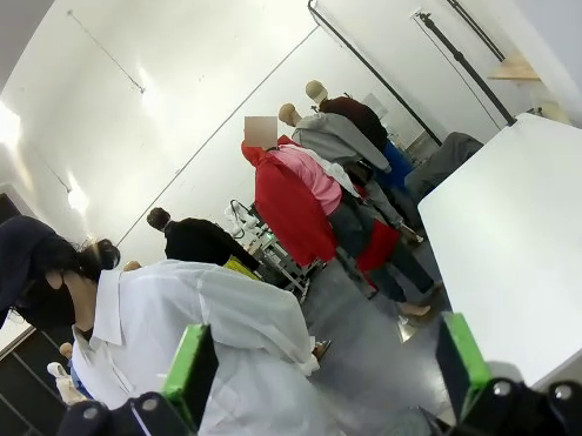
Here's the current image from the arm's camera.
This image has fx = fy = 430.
### For this image, is point [389, 230] less than 10ft away from the camera?
yes

### what depth is point [322, 111] at
about 10.7ft

### Point [325, 313] from point [332, 178], distance?
about 6.2ft

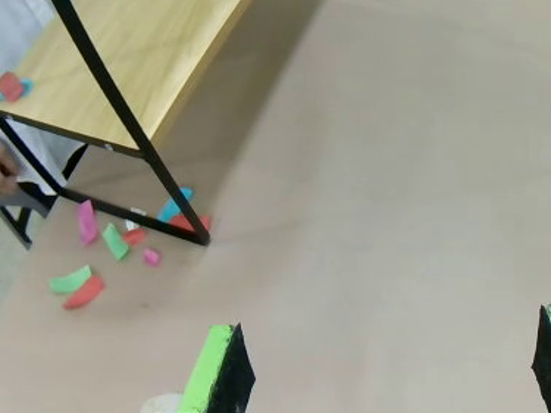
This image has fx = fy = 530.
### For this image, is point [413, 316] less than 3ft away from the camera?
yes

### what depth is point [472, 288] at
about 1.5ft

### Point [459, 162] from point [213, 293], distance?
about 0.9ft

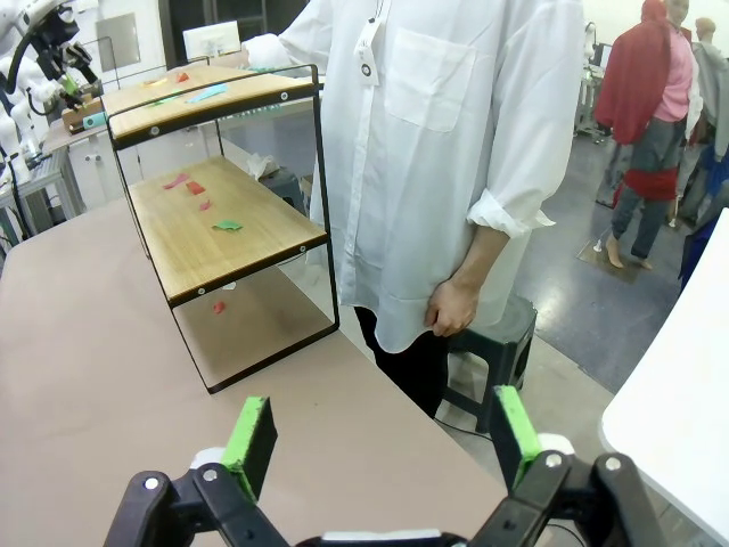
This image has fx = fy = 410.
### For this image, is point [565, 187] less than 20ft away from the camera?
yes

### what depth is point [384, 179] at
about 2.0ft

### Point [440, 24] from point [156, 437], distance?
about 2.1ft

